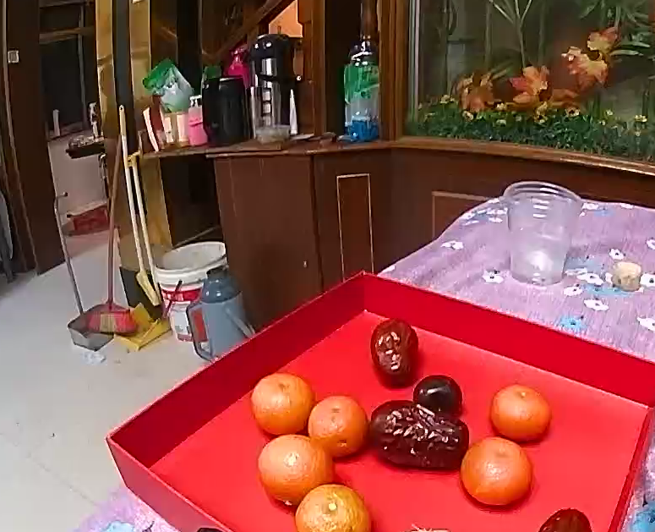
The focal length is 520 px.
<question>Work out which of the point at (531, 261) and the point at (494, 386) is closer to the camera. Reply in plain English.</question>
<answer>The nearer one is the point at (494, 386).</answer>
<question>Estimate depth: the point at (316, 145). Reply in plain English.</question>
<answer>Roughly 159.4 centimeters.</answer>
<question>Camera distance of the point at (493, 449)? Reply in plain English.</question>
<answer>The point at (493, 449) sits about 22.5 centimeters away.</answer>
